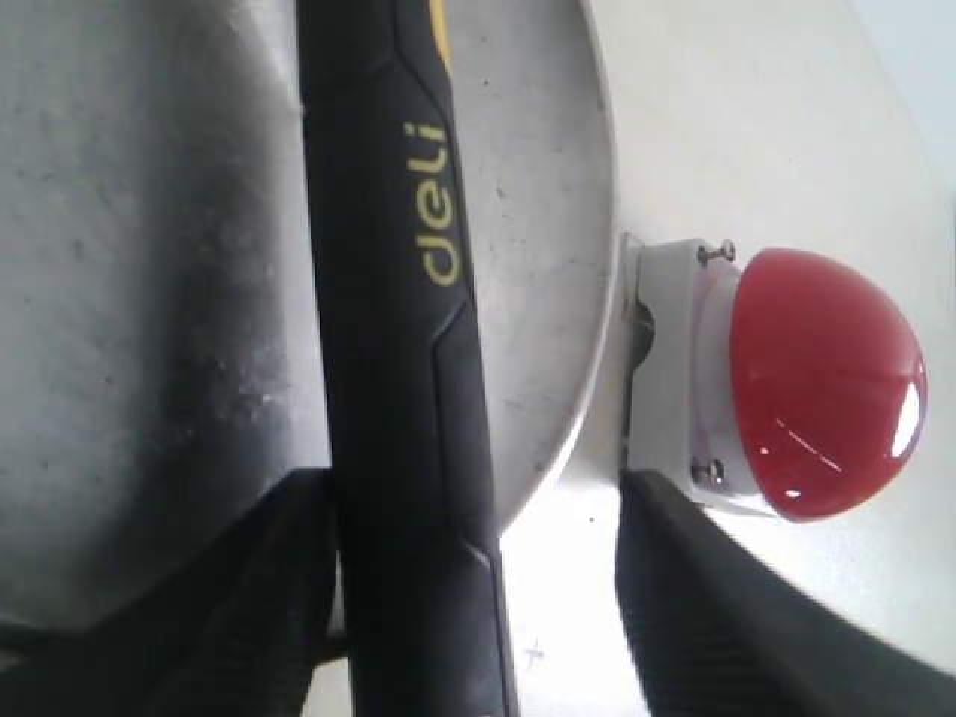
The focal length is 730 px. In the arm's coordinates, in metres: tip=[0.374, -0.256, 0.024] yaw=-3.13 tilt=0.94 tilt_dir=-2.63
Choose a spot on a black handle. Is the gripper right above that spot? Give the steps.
Black handle: at (396, 298)
Where the gripper would land: (316, 488)
Error right in the picture ≈ -0.022 m (measured parallel to the ground, though from here the point appears right of the landing spot)
Error up in the picture ≈ 0.034 m
Picture right, in the arm's axes = (cos(yaw), sin(yaw)) = (cos(-3.13), sin(-3.13)) = (-1.000, -0.012)
Picture up, in the arm's axes = (-sin(yaw), cos(yaw)) = (0.012, -1.000)
Move = error right × picture right + error up × picture up = -0.022 × (-1.000, -0.012) + 0.034 × (0.012, -1.000) = (0.022, -0.034) m
New position = tip + move = (0.374, -0.256) + (0.022, -0.034) = (0.396, -0.290) m
Length of the move = √(0.022² + (-0.034)²) = 0.040 m
Lined up (within 0.02 m)? 0.040 ≥ 0.02, so no
